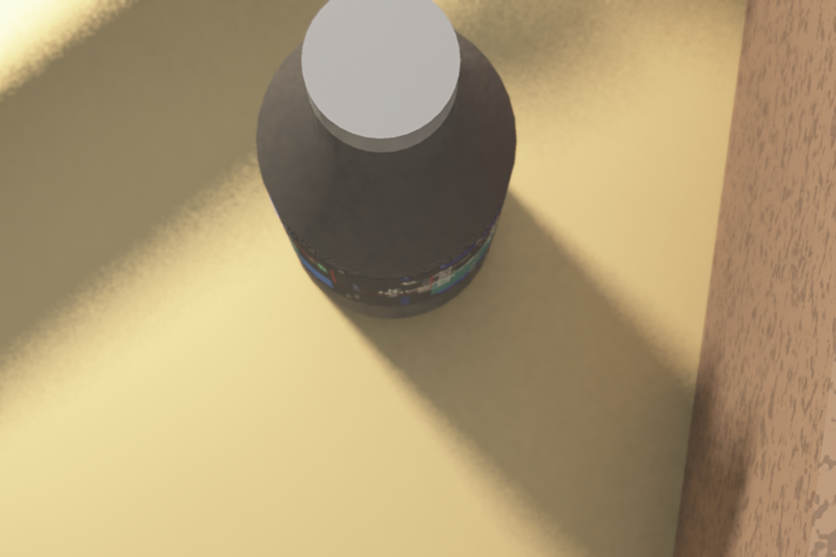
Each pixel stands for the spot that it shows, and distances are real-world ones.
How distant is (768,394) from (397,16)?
13.9 cm

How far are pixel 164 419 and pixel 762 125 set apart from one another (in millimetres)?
192

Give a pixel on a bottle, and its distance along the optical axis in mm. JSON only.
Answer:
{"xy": [387, 155], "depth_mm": 452}

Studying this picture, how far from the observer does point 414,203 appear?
491 millimetres

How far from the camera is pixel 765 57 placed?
1.987ft

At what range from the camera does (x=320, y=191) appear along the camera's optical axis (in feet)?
1.626

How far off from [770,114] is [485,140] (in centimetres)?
10.9

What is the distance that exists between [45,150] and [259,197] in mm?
64

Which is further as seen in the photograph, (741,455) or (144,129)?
(144,129)

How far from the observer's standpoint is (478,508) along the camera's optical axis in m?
0.651

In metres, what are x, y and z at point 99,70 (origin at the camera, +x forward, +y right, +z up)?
(0.663, -0.093, 0.061)

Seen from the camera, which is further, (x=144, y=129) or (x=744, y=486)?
(x=144, y=129)

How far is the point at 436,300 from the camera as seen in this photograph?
630 millimetres

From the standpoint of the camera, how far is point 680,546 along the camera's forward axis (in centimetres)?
63.5

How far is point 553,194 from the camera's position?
2.165 ft

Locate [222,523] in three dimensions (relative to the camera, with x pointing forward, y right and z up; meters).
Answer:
(0.650, -0.056, -0.070)

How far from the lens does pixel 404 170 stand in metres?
0.470

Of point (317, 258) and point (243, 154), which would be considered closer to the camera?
point (317, 258)
